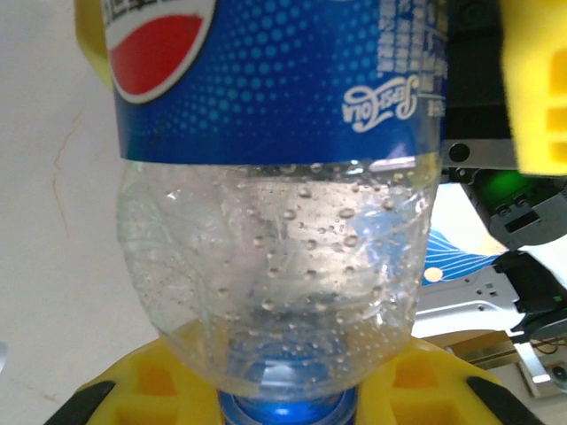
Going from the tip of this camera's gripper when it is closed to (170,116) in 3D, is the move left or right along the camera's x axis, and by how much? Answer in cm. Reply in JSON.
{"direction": "left", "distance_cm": 1.9}

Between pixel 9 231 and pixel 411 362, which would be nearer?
pixel 411 362

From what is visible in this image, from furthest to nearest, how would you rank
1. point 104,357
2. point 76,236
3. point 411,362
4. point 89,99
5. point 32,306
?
point 89,99 → point 76,236 → point 104,357 → point 32,306 → point 411,362

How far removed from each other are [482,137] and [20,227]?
0.364 meters

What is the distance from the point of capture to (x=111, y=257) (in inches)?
14.65

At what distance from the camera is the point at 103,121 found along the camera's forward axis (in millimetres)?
456

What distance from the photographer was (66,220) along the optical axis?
349 mm

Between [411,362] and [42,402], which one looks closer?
[411,362]

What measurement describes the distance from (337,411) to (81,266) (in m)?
0.341

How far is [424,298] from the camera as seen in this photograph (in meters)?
0.397

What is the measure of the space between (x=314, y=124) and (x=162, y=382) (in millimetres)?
58

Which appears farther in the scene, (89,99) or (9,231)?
(89,99)

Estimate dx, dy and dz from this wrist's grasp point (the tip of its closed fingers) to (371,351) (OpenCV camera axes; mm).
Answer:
(14, -10, -31)

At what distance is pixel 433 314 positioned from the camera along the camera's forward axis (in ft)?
1.256

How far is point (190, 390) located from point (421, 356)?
4.6cm

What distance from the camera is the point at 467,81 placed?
94 mm

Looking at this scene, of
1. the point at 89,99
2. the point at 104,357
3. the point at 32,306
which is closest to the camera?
the point at 32,306

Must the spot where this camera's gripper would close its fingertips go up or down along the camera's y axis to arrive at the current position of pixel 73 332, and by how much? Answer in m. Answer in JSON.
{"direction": "down", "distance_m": 0.072}

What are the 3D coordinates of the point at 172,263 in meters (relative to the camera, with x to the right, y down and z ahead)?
(-0.019, 0.009, 0.061)

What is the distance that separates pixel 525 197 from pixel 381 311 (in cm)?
17.4

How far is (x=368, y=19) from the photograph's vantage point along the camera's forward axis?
0.046 meters

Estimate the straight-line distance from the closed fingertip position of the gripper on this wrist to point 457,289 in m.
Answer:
0.366

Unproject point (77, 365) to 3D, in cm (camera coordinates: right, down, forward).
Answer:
(-17.7, 13.1, 29.6)

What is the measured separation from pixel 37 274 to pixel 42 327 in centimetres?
4.6

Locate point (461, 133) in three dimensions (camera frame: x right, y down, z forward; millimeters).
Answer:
(53, -24, 103)

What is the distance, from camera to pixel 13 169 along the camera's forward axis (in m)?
0.329

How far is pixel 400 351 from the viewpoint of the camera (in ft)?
0.233
